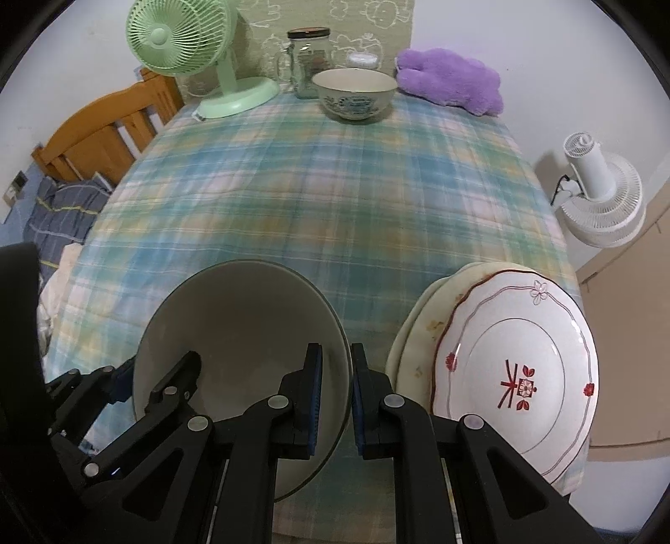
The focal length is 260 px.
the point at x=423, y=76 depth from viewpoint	34.2 centimetres
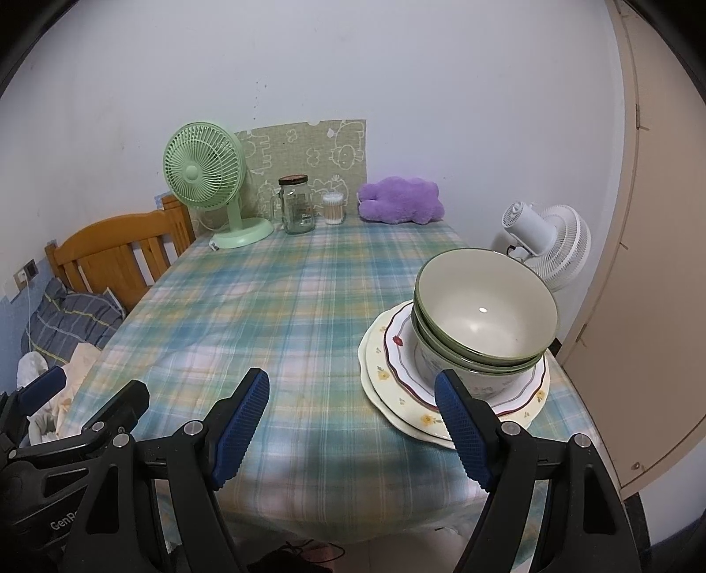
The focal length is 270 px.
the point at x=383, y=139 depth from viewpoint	64.4 centimetres
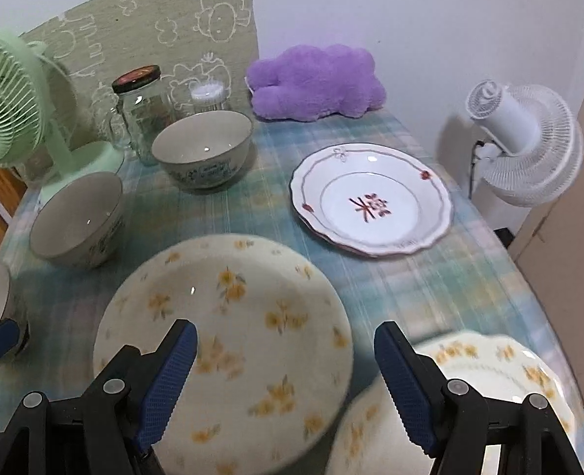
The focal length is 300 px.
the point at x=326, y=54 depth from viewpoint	42.2 centimetres
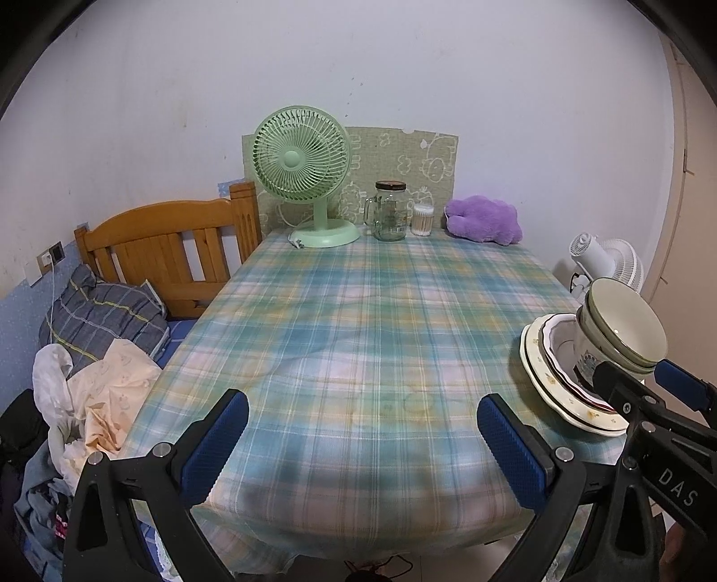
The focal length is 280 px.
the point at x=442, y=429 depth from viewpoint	24.6 centimetres
